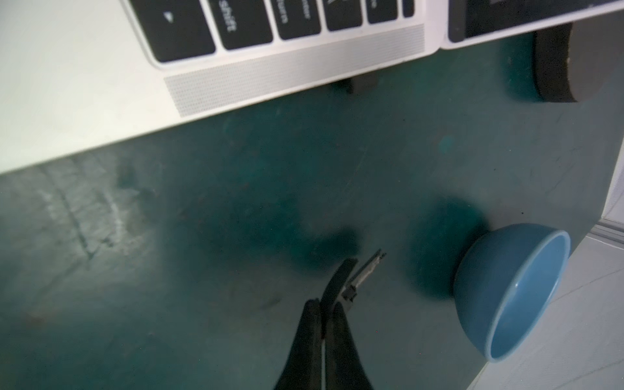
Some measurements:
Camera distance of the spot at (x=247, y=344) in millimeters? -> Roughly 121 mm.
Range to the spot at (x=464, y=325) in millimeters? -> Roughly 200 mm.
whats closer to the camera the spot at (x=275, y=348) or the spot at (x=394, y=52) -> The spot at (x=394, y=52).
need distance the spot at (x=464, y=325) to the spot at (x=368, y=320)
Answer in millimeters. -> Roughly 103 mm.
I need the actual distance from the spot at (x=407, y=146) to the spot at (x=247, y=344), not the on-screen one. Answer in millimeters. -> Roughly 142 mm.
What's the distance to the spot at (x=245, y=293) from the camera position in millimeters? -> Roughly 111 mm.
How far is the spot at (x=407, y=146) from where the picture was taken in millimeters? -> Roughly 136 mm.
